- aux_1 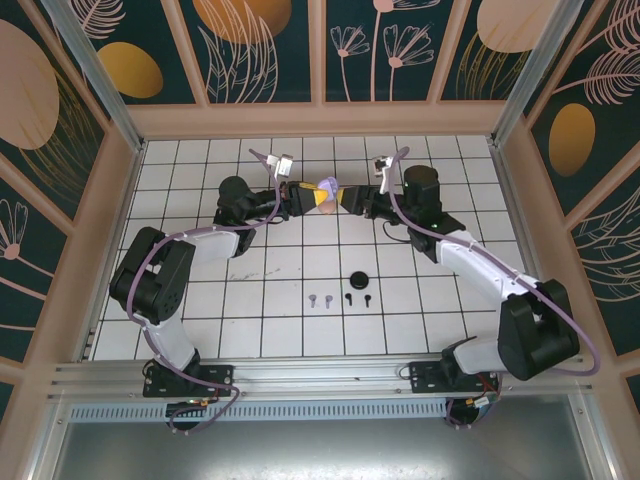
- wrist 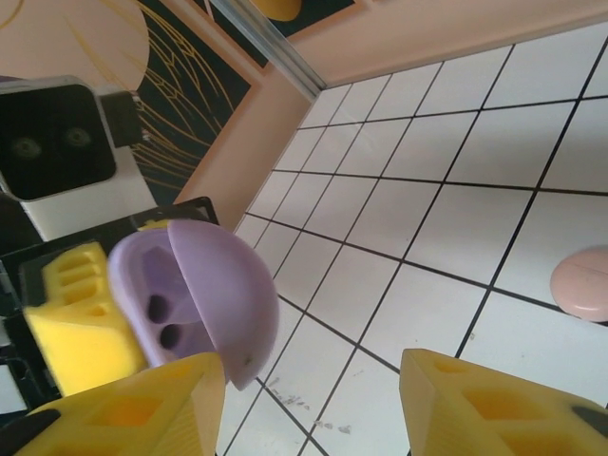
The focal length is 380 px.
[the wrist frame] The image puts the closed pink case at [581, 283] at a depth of 25.4 cm.
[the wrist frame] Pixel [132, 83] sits 65.6 cm from the camera.
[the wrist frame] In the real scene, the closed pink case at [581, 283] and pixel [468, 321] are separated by 8.9 cm, point to point.
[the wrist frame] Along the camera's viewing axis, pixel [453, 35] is 52.3 cm out.
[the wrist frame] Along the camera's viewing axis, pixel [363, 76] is 68.3 cm out.
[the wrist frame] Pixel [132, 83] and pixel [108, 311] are 66.6 cm apart.
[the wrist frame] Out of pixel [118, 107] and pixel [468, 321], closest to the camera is pixel [118, 107].
